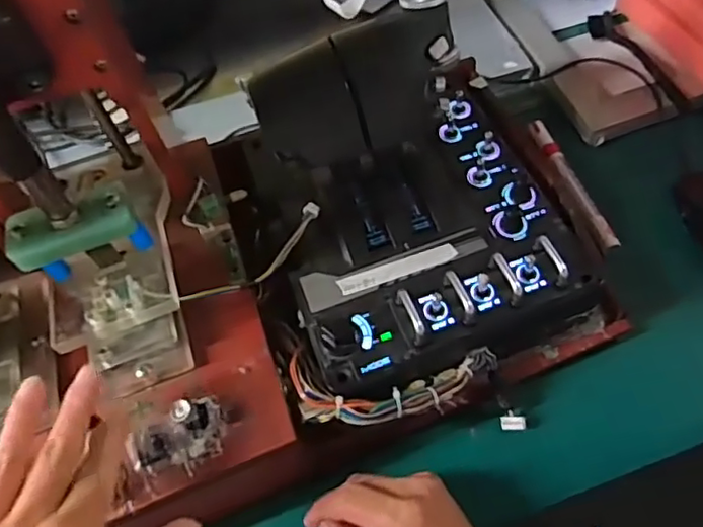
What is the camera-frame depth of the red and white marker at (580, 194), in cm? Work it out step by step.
Edge pixels: (530, 123), (612, 249)
Physical size parallel to the image plane ~ 12.4 cm
Size in the image = sqrt((612 - 530)**2 + (249 - 123)**2) = 150 px
Focal length ~ 600 px
Distance = focal length * physical size / size in the image = 600 * 12.4 / 150 = 49.6 cm
